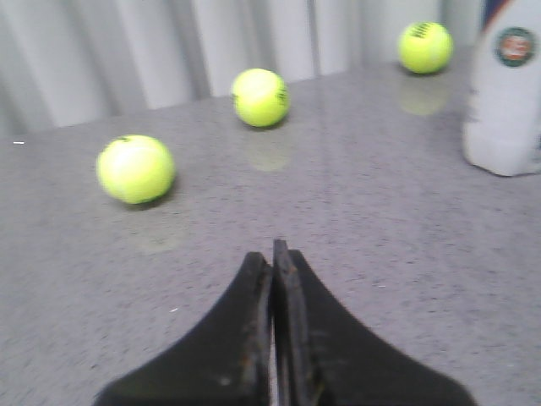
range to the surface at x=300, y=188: 39.8 cm
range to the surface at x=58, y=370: 27.1 cm
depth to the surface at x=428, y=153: 41.3 cm
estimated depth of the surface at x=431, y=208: 34.7 cm
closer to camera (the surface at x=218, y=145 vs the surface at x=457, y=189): the surface at x=457, y=189
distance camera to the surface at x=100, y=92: 60.5 cm
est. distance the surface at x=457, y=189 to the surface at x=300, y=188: 13.8 cm
